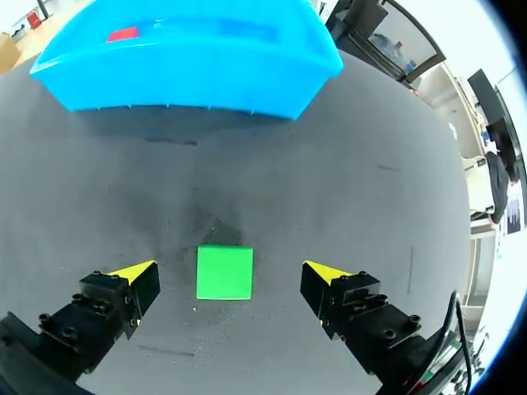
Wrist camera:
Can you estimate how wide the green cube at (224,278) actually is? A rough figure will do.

3 centimetres

